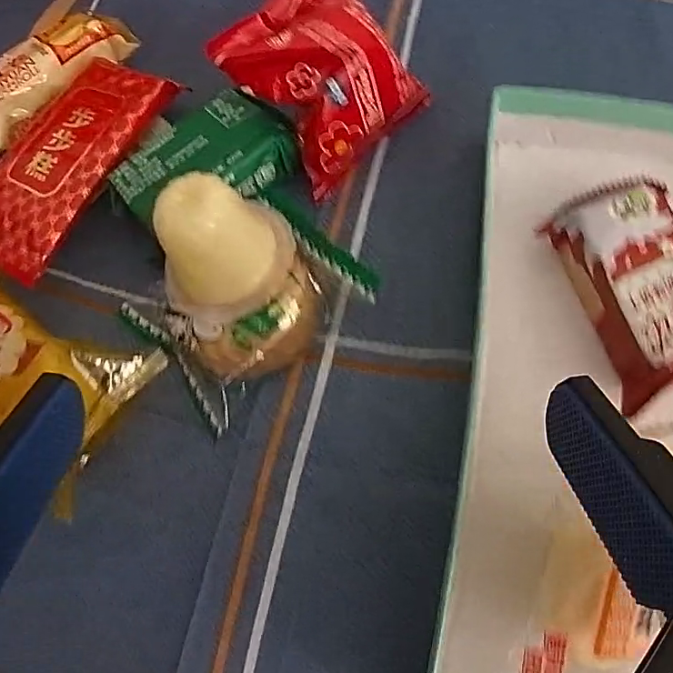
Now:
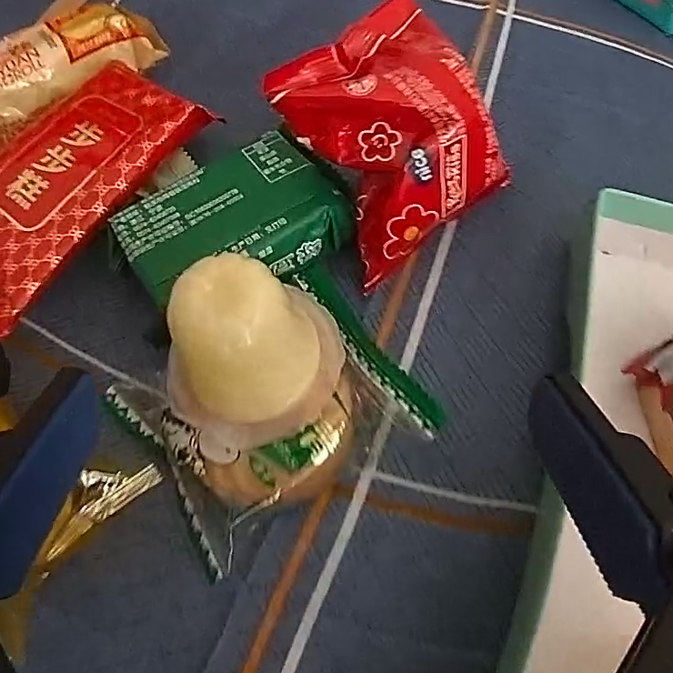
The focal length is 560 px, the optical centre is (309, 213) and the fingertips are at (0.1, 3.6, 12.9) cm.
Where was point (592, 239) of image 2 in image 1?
[489, 130]
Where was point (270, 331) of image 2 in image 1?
[231, 223]
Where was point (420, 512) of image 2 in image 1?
[379, 367]
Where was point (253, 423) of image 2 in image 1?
[231, 303]
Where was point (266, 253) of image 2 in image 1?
[229, 179]
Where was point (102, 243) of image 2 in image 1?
[106, 197]
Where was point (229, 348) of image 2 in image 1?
[201, 240]
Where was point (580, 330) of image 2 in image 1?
[484, 201]
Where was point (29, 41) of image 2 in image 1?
[24, 53]
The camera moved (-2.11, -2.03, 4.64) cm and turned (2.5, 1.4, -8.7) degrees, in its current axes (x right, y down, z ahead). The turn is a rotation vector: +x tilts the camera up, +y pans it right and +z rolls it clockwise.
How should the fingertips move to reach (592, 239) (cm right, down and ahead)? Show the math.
Same point in image 1: (489, 130)
Lens distortion: too large to triangulate
Estimated depth ≈ 15.6 cm
Right of the camera ≈ 8.7 cm
Down from the camera ≈ 0.8 cm
Offset = (right, down, depth) − fingertips = (8.7, 0.8, 15.6) − (0.1, 3.6, 12.9) = (8.6, -2.8, 2.7) cm
Is that point where the fingertips would close? no
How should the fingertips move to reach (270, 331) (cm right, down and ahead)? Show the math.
Same point in image 1: (231, 223)
Lens distortion: small
Corrected for the turn = (231, 223) rotated by (-2.5, -1.4, 8.7) degrees = (214, 234)
Parallax in y = 234 − 331 = -97 px
Pixels from centre = 234 − 213 = 21 px
Depth = (focal length × move down − pixels from centre × move ahead) ÷ parallax = (560 × (-2.03) − 21 × 4.64) ÷ (-97) = (-1136.8 − 97.44) ÷ (-97) = -1234.24 ÷ (-97) = 12.7 cm
Right of the camera = (x − centre x) × depth ÷ focal length = (270 − 309) × 12.7 ÷ 560 = -0.9 cm
Down from the camera = (y − centre y) × depth ÷ focal length = (331 − 213) × 12.7 ÷ 560 = 2.7 cm
Offset = (right, down, depth) − fingertips = (-0.9, 2.7, 12.7) − (0.1, 3.6, 12.9) = (-1.0, -0.9, -0.2) cm
Is that point where the fingertips would close? yes
